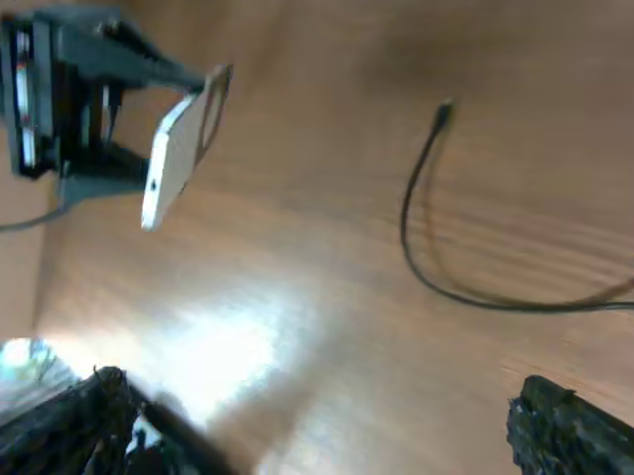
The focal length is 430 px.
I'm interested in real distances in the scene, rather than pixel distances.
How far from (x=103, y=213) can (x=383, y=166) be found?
0.540m

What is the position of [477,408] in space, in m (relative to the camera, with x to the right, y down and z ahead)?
(0.123, 0.131, 0.324)

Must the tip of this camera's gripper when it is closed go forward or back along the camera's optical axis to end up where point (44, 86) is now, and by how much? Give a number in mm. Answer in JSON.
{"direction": "forward", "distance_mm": 153}

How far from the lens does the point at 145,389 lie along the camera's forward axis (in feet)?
2.035

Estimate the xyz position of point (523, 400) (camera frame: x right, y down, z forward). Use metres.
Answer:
(0.046, 0.036, 0.093)

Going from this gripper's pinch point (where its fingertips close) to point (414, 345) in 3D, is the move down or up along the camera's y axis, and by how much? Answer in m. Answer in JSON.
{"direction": "down", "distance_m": 0.056}

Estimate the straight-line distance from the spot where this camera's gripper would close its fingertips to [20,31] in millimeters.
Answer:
261

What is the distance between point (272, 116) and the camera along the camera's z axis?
0.481 meters

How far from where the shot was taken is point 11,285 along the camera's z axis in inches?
33.99

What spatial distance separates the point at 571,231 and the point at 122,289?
621mm

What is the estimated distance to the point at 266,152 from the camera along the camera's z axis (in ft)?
1.593

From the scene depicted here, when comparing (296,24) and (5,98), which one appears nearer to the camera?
(5,98)

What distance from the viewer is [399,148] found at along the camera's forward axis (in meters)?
0.378

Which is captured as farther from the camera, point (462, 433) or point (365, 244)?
point (365, 244)

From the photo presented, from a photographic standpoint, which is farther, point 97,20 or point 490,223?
point 490,223

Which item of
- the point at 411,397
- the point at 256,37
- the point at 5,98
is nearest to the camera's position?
the point at 5,98

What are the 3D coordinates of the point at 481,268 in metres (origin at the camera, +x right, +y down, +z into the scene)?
(0.127, 0.024, 0.327)

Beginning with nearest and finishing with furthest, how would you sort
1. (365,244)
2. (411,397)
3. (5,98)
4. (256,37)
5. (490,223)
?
(5,98) → (490,223) → (411,397) → (365,244) → (256,37)

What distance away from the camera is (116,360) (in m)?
0.677

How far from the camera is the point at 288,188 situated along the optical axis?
460mm

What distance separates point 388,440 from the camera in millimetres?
370

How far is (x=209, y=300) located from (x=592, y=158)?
1.408 ft

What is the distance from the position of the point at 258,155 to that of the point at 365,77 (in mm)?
155

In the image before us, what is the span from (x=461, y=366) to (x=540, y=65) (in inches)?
9.22

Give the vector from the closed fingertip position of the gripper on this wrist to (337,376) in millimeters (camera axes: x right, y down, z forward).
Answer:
(18, 98, 313)

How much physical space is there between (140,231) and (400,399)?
0.464 metres

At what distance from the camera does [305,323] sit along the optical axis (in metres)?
0.436
